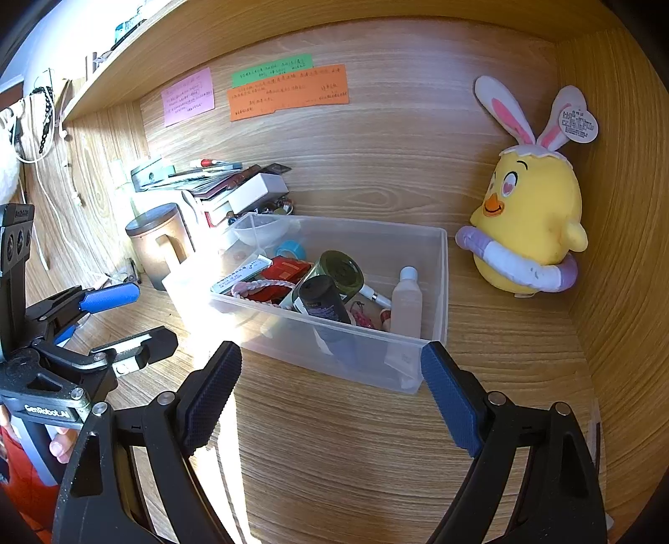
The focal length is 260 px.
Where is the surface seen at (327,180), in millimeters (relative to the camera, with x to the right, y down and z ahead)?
(-4, -155, 393)

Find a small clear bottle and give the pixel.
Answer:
(407, 301)

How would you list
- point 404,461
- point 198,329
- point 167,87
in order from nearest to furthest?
1. point 404,461
2. point 198,329
3. point 167,87

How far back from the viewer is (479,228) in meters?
0.26

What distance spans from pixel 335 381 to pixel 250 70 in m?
0.45

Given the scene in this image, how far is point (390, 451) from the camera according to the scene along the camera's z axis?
0.504 feet

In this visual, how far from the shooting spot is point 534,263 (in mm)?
187

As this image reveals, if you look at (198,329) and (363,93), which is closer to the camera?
(198,329)

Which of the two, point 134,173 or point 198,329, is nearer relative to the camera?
point 198,329

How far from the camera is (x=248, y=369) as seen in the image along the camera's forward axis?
0.745 ft

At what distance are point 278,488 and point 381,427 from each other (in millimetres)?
92

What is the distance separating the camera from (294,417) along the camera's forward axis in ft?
0.61

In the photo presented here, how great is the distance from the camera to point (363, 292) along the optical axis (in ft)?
0.94

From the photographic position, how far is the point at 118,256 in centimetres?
41.9

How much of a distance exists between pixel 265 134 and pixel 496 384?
459 mm

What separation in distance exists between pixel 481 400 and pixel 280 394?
17.6 centimetres

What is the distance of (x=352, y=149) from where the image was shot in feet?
1.15

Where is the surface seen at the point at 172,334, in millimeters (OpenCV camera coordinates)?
(-88, 31, 123)
